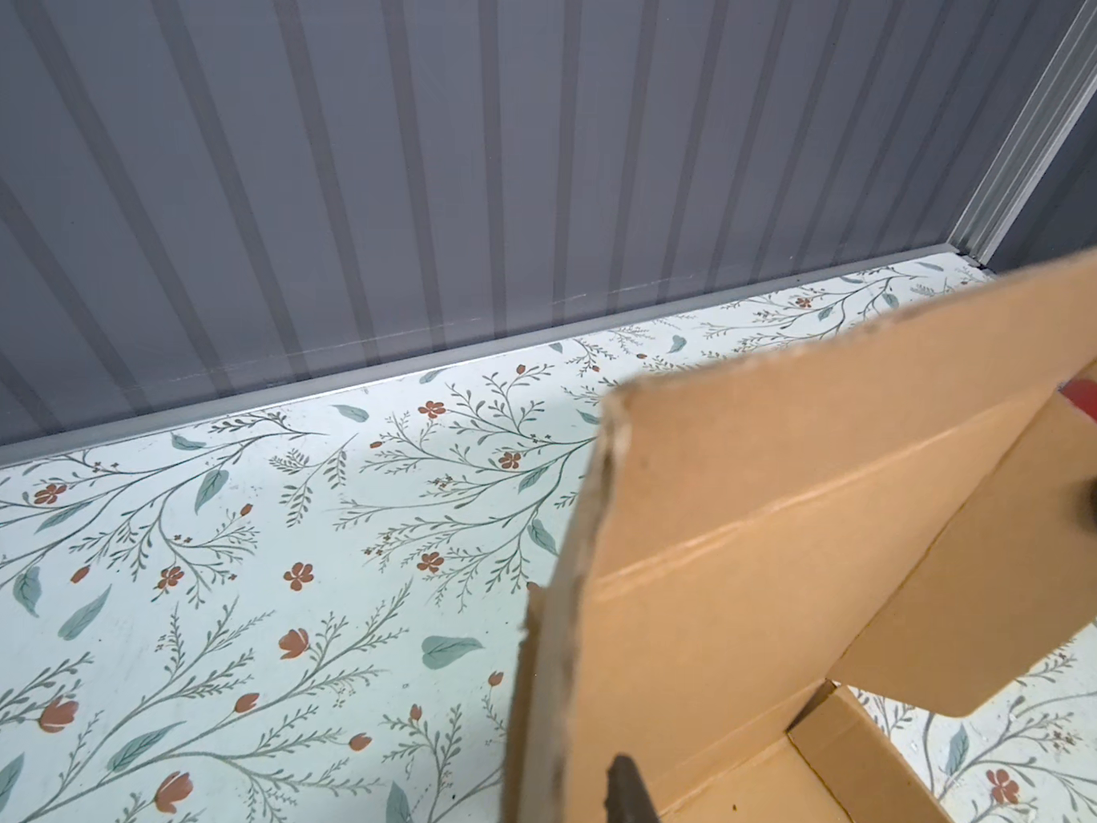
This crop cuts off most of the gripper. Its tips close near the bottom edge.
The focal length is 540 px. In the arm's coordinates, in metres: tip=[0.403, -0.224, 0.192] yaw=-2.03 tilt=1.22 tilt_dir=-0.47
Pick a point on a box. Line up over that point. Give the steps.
Box: pixel (832, 522)
Where the gripper would land: (569, 794)
Gap right in the image ≈ 0.056 m
Gap up in the image ≈ 0.047 m
Image right, in the arm's axes = (cos(yaw), sin(yaw)) = (cos(-2.03), sin(-2.03)) = (-0.443, -0.896)
Image up, in the arm's axes = (-sin(yaw), cos(yaw)) = (0.896, -0.443)
Move = gap right × image right + gap up × image up = 0.056 × (-0.443, -0.896) + 0.047 × (0.896, -0.443) = (0.017, -0.071) m
Goal = tip + move = (0.403, -0.224) + (0.017, -0.071) = (0.420, -0.295) m
Length of the move = √(0.017² + (-0.071)²) = 0.073 m
Already lined up (within 0.02 m)? 0.073 ≥ 0.02, so no
